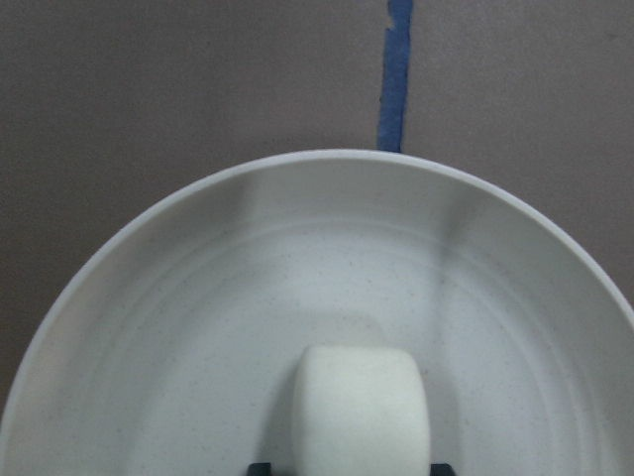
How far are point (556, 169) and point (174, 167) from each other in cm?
14.1

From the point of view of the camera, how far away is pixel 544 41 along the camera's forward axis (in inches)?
6.89

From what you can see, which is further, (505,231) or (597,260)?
(597,260)

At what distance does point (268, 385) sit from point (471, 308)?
2.96 inches

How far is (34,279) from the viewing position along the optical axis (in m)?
0.163

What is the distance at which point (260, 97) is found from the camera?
17.0cm

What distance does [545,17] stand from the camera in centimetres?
17.6

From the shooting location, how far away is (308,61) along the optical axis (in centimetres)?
17.2

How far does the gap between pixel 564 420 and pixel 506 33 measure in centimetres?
14.2

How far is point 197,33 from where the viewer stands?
17.1 cm

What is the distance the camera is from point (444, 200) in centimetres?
14.8

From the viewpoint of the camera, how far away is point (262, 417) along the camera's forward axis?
0.517 feet

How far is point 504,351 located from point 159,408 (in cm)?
12.0

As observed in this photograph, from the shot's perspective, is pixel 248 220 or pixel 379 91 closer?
pixel 248 220

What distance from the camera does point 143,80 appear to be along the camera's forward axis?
6.67 inches

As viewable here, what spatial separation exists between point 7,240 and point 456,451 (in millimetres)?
175

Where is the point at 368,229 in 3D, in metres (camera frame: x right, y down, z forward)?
(0.017, -0.004, 0.159)

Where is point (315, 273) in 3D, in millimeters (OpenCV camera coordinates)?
(-1, 11, 162)

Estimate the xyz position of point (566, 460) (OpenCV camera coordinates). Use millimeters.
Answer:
(85, 75, 156)
